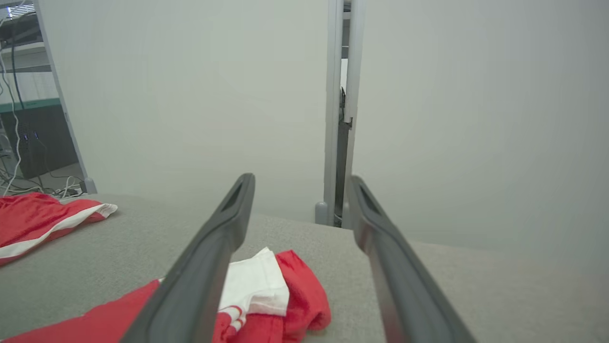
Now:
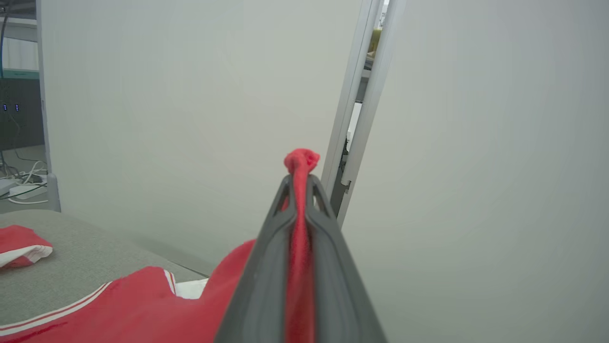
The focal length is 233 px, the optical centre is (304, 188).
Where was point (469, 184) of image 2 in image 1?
[461, 98]
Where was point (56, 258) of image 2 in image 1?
[121, 214]
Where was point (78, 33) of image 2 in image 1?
[85, 43]
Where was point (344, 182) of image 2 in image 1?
[347, 119]
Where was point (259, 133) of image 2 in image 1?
[262, 95]
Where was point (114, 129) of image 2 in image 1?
[135, 124]
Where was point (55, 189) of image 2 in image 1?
[94, 190]
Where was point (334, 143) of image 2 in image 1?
[331, 88]
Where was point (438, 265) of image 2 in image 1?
[446, 182]
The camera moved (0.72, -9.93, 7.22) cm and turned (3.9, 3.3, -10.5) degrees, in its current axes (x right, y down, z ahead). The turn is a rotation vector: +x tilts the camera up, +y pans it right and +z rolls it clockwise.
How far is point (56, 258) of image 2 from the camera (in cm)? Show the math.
In image 1: (121, 214)
Lens distortion: too large to triangulate
Depth ≈ 34.6 cm
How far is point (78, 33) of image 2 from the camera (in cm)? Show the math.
In image 1: (85, 43)
Lens distortion: too large to triangulate
Depth ≈ 69.2 cm
